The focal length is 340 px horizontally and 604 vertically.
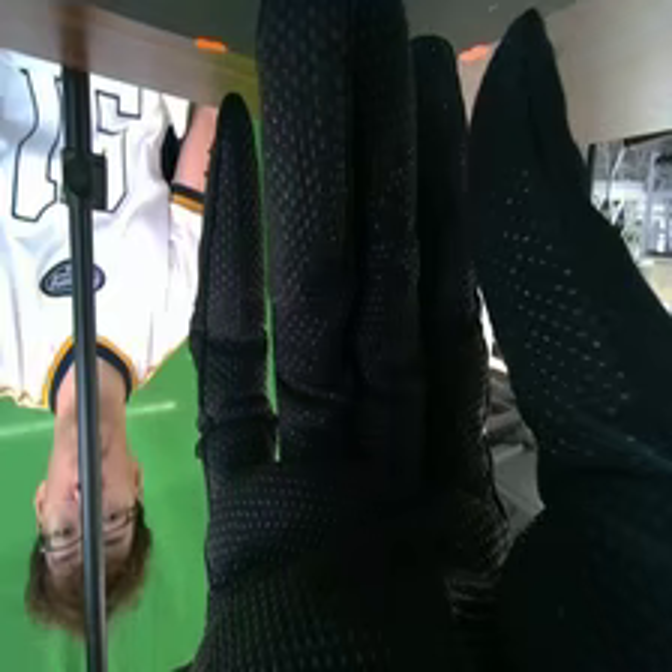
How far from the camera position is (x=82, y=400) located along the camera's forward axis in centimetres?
33.9

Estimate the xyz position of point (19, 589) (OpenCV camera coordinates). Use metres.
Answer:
(-0.883, 0.398, 0.932)

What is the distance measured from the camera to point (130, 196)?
0.62m

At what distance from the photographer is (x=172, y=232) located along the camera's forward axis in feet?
2.19

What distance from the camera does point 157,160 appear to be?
0.63 m

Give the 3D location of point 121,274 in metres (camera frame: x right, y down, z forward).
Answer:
(-0.413, -0.063, 0.638)

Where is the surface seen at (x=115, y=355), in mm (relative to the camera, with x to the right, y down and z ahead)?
(-438, 24, 659)

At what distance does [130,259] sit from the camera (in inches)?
25.18

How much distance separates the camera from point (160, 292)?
0.68m

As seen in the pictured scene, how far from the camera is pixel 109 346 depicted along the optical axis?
0.65 meters

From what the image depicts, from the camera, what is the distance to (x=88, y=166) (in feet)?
1.06

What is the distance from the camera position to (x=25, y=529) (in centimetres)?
92.9
